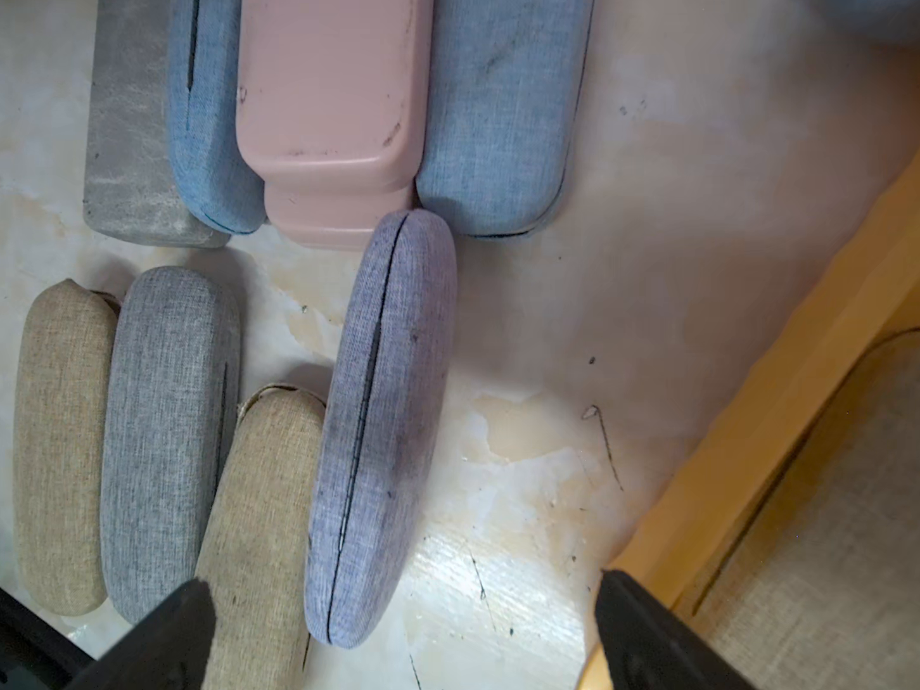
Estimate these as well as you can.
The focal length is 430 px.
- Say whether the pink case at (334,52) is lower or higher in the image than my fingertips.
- higher
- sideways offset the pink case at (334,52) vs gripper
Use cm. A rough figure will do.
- 3 centimetres to the left
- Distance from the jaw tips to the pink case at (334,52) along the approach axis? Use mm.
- 121 millimetres
